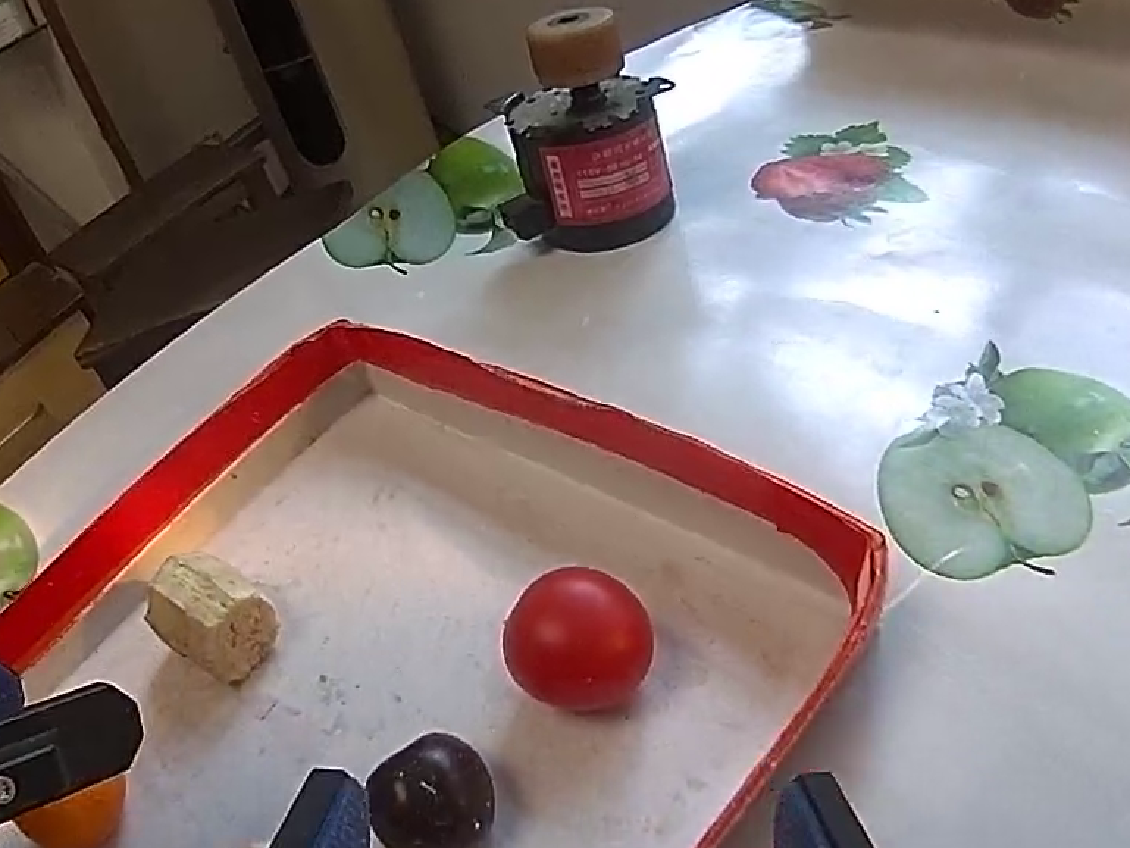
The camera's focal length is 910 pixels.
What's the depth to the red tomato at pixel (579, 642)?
19.1 centimetres.

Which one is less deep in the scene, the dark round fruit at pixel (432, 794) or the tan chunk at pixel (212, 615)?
The dark round fruit.

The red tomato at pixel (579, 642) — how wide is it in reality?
3.2 centimetres.

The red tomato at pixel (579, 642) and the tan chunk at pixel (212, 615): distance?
10.1 centimetres.

